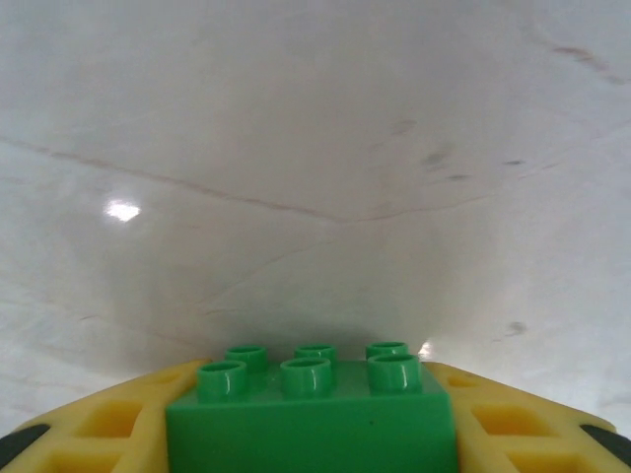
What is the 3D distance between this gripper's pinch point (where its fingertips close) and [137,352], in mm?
43

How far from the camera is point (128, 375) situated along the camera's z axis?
9.7 centimetres

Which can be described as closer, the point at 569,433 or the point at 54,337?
the point at 569,433

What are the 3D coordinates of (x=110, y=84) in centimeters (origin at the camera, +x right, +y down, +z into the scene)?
(-3.6, -2.8, 7.0)

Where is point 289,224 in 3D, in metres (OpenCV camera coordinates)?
(-0.004, -0.003, 0.083)

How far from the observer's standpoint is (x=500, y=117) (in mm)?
77

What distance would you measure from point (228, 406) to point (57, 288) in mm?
51

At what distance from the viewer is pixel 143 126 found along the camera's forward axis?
7.3 cm

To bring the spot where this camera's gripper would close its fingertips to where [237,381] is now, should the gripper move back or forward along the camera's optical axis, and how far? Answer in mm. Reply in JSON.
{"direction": "back", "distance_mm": 22}

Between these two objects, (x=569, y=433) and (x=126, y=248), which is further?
(x=126, y=248)

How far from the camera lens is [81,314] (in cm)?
8.9

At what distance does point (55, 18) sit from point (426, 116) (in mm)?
68

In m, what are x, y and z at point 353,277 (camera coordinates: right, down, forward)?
(0.010, 0.009, 0.089)

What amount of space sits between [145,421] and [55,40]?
67mm

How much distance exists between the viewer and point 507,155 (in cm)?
8.0

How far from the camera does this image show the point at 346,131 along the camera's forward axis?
7.6cm

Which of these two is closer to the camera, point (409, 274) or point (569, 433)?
point (569, 433)

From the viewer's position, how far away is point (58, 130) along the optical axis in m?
0.07

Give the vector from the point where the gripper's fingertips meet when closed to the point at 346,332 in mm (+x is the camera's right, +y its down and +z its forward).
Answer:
(8, -12, 2)

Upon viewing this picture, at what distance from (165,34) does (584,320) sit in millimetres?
116

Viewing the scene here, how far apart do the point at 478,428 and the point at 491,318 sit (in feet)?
0.13

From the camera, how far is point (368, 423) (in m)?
0.06

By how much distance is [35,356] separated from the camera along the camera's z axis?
93 millimetres

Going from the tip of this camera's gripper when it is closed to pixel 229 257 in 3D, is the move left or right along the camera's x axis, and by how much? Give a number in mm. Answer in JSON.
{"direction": "left", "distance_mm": 19}
